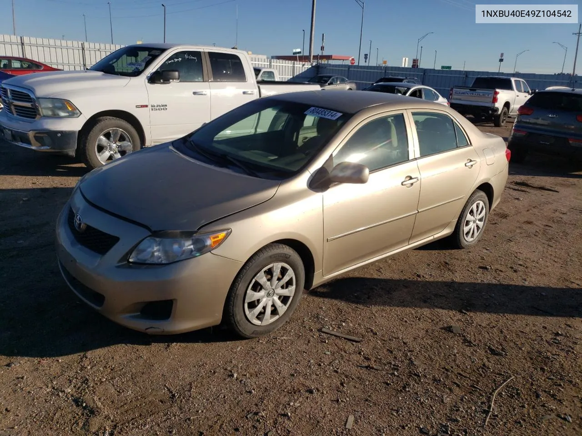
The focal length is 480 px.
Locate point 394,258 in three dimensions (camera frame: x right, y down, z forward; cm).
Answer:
(112, 44, 520)

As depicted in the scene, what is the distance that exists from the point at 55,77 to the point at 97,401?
586 cm

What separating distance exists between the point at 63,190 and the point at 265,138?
3635 millimetres

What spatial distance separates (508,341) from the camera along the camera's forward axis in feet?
12.3

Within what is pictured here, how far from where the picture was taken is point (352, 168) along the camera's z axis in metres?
3.63

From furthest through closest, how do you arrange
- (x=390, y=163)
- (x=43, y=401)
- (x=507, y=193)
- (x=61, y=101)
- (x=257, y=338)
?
(x=507, y=193)
(x=61, y=101)
(x=390, y=163)
(x=257, y=338)
(x=43, y=401)

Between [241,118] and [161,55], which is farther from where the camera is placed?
[161,55]

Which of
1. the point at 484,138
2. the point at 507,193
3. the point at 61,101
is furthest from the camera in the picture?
the point at 507,193

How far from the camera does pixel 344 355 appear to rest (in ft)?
11.1

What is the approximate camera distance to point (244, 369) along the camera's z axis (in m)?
3.15

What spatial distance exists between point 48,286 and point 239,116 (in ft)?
7.56

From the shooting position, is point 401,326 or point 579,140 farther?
point 579,140

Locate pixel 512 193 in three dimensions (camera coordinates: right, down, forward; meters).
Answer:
(3.87, -0.43, 8.44)

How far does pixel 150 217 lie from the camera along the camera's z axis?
10.1 ft

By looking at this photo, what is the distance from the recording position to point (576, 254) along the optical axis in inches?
225

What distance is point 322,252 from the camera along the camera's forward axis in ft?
12.2

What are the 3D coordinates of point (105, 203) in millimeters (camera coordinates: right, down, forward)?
(-1265, -101, 3297)

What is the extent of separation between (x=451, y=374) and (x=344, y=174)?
1.59 metres

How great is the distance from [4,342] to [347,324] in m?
2.42

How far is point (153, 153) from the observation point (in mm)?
4227

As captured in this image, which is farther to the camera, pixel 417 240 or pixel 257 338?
pixel 417 240

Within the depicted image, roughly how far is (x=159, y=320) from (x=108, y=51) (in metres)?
26.5

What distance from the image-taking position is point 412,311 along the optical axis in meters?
4.11
